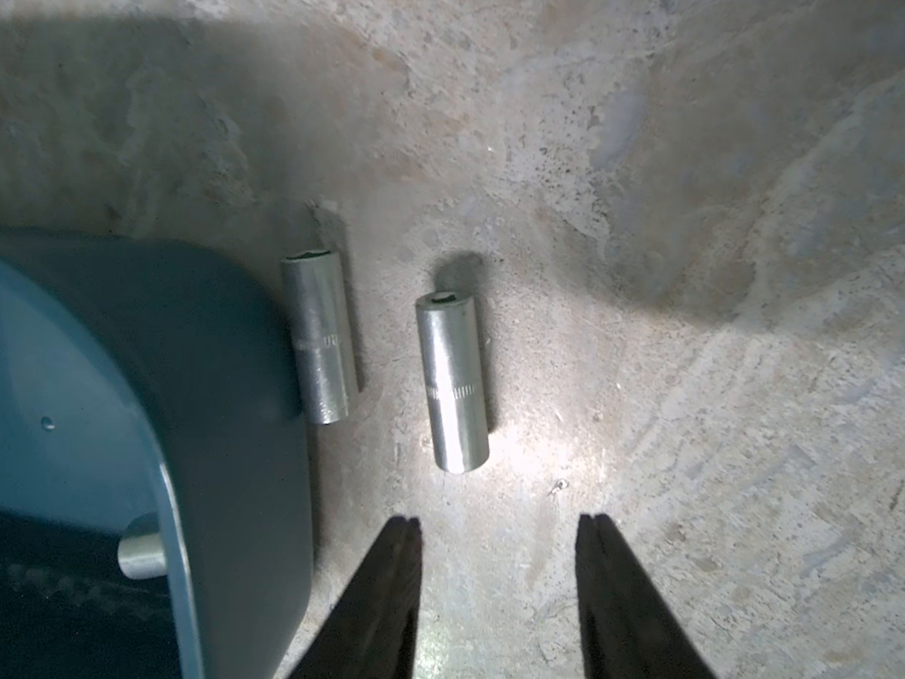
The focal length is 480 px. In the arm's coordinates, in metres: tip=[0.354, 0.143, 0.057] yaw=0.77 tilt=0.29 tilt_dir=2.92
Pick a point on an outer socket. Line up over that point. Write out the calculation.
Outer socket: pixel (447, 322)
Going straight down, the gripper lands at: (516, 407)
Error right in the picture ≈ -0.017 m
Error up in the picture ≈ 0.029 m
Picture right, in the arm's axes = (cos(yaw), sin(yaw)) = (cos(0.77), sin(0.77)) = (0.718, 0.696)
Picture up, in the arm's axes = (-sin(yaw), cos(yaw)) = (-0.696, 0.718)
Move = error right × picture right + error up × picture up = -0.017 × (0.718, 0.696) + 0.029 × (-0.696, 0.718) = (-0.032, 0.009) m
New position = tip + move = (0.354, 0.143) + (-0.032, 0.009) = (0.322, 0.152) m
Length of the move = √((-0.032)² + 0.009²) = 0.033 m
Lined up before moving (within 0.02 m)? 0.033 ≥ 0.02, so no
